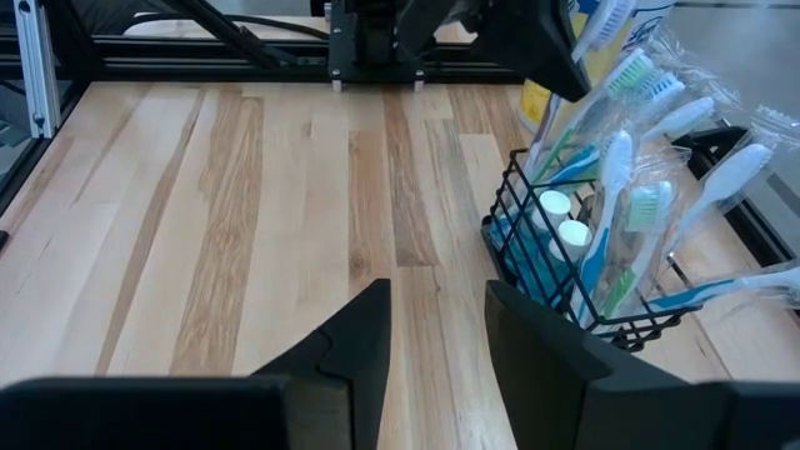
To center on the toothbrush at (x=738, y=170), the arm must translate right.
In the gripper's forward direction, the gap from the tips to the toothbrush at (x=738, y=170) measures 4 inches.
